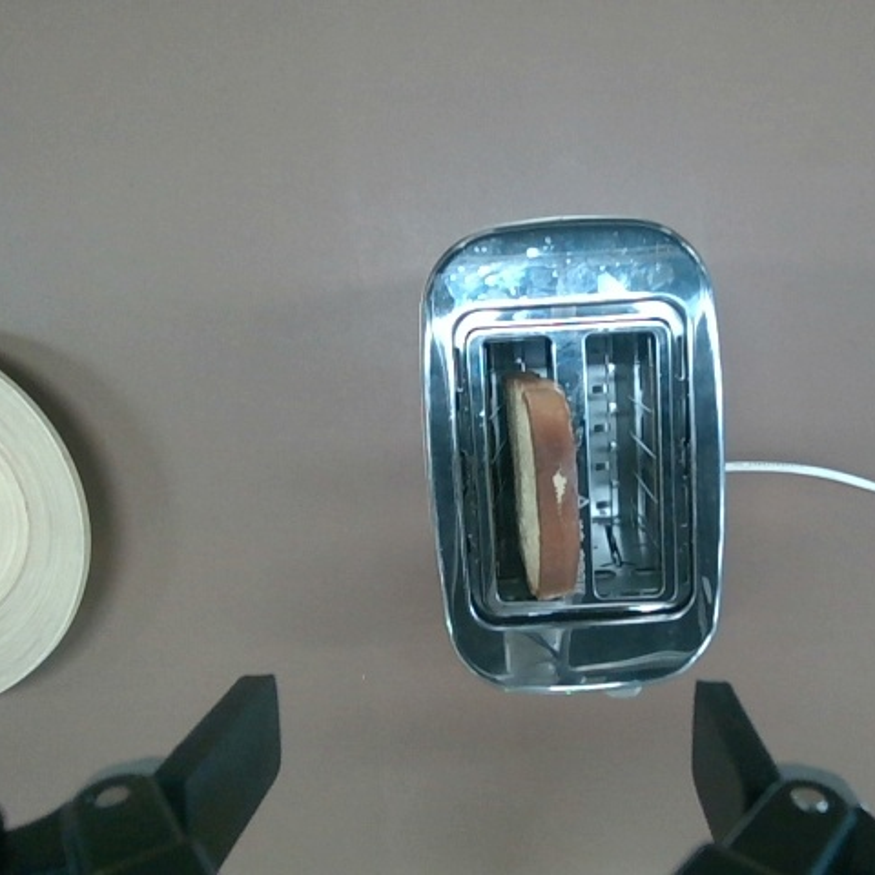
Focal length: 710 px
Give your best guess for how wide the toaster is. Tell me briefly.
The toaster: about 153 millimetres.

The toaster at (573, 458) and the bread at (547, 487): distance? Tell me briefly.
About 17 millimetres apart.

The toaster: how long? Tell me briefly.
Somewhere around 245 millimetres.

